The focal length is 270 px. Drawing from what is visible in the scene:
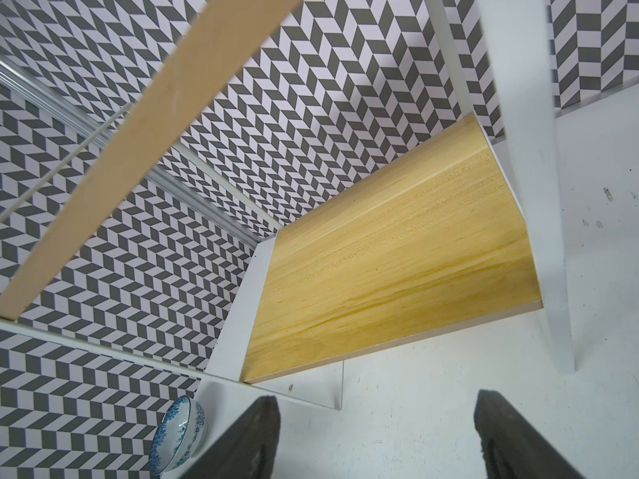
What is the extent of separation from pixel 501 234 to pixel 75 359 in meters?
0.74

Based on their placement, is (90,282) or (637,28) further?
(90,282)

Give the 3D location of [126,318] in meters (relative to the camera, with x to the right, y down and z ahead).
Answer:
(-0.417, 0.163, 0.643)

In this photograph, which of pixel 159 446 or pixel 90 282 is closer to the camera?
pixel 159 446

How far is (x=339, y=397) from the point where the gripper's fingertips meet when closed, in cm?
31.9

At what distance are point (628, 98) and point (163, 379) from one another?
972mm

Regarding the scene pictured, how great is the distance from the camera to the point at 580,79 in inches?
12.84

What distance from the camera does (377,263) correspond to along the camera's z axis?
0.23 m

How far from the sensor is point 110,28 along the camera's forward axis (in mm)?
482

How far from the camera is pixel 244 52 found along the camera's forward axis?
0.225ft

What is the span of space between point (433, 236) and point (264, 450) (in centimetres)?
17.6

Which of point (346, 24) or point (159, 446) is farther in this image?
point (346, 24)

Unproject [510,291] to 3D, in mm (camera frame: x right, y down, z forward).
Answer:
(117, 30, 149)

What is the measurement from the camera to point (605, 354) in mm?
209

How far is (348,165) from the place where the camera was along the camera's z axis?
21.65 inches

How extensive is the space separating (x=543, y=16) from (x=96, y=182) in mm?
133

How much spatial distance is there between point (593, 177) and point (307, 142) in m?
0.45

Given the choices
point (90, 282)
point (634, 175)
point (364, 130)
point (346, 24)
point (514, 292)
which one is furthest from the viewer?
point (90, 282)

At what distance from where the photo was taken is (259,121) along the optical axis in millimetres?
533

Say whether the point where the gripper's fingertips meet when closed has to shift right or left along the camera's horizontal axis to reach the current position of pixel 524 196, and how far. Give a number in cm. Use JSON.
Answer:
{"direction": "right", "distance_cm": 5.5}

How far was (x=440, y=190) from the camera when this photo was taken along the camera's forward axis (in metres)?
0.22

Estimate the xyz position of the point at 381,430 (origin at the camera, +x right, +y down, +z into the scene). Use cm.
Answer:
(7.6, 21.6, 31.0)

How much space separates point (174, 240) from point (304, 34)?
0.57 metres

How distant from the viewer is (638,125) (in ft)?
0.96

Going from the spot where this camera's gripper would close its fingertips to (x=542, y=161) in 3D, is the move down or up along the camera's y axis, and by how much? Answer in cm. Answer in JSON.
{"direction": "up", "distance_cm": 7.5}

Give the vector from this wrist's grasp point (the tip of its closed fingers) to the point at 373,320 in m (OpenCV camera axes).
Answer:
(0.031, 0.007, 0.114)

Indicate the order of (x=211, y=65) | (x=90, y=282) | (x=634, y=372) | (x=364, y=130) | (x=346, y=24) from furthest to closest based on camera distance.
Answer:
(x=90, y=282)
(x=364, y=130)
(x=346, y=24)
(x=634, y=372)
(x=211, y=65)
